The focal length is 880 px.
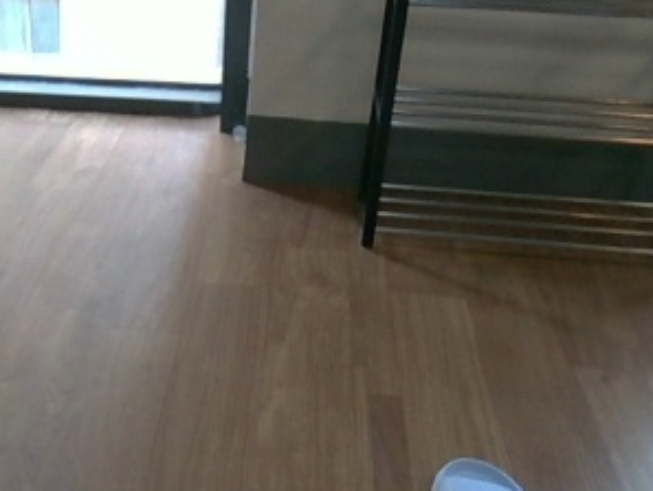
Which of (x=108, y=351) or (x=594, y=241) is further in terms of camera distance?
(x=594, y=241)

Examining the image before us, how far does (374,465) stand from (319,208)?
602 mm

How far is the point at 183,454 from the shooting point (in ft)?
2.71

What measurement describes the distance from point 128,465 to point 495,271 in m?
0.60

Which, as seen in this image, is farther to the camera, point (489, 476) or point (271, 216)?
point (271, 216)

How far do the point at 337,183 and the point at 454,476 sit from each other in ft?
2.47

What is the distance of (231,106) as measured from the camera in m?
1.67

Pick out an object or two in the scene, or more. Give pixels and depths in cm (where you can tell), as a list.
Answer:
- wooden floor [73, 404]: 88.2 cm
- shoe rack [566, 122]

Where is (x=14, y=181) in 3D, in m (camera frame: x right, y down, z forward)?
(-0.518, -0.109, 1.418)

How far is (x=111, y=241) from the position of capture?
4.065ft

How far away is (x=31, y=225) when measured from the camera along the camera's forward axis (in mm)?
1272

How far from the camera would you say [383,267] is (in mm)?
1204

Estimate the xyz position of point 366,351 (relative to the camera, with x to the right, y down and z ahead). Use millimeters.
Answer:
(43, 121, 1016)

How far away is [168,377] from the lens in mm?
939

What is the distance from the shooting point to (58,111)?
5.772ft

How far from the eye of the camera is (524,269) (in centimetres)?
122.7

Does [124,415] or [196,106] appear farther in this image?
[196,106]

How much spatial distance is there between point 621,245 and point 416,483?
623 millimetres
